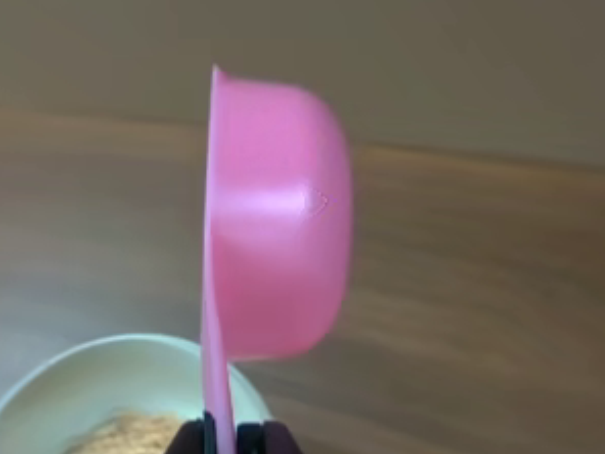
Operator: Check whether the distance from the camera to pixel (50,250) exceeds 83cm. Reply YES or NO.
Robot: NO.
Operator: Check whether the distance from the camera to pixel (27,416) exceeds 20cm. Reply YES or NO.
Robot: YES.
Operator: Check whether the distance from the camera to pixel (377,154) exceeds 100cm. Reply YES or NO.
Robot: NO.
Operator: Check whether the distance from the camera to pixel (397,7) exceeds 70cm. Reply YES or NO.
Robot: NO.
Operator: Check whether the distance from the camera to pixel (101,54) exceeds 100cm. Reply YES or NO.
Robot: NO.
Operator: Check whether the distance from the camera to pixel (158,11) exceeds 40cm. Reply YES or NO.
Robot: YES.
